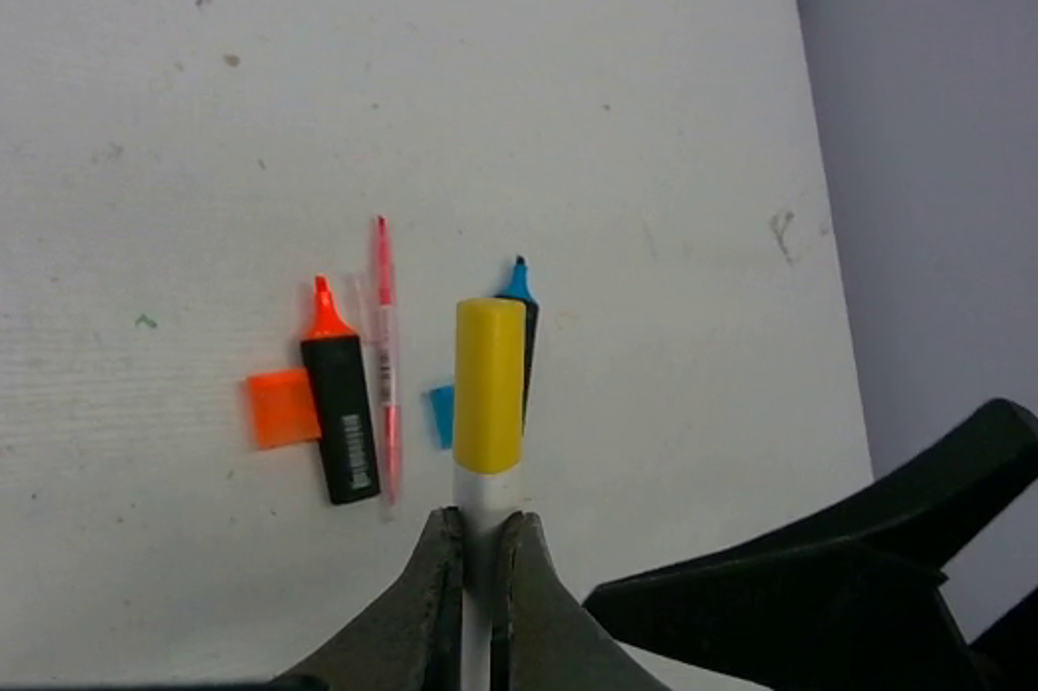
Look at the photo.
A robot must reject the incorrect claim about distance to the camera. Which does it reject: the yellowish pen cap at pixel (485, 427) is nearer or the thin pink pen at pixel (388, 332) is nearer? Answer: the thin pink pen is nearer
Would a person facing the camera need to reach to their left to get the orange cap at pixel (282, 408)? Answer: no
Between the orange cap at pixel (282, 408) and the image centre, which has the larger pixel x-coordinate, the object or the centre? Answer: the centre
